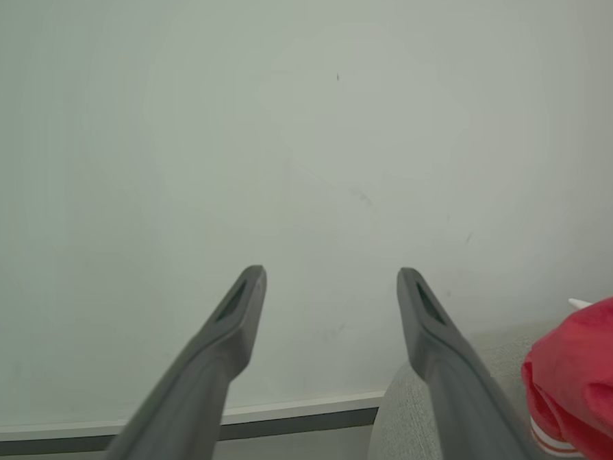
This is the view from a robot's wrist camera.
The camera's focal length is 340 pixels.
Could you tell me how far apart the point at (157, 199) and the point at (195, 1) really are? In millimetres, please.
261 mm.

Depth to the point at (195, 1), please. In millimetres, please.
437 mm.

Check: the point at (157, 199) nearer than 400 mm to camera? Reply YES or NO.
NO.

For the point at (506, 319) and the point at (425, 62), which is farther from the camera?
The point at (506, 319).

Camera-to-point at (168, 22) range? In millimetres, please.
444 mm.

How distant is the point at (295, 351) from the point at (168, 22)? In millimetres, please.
508 mm.

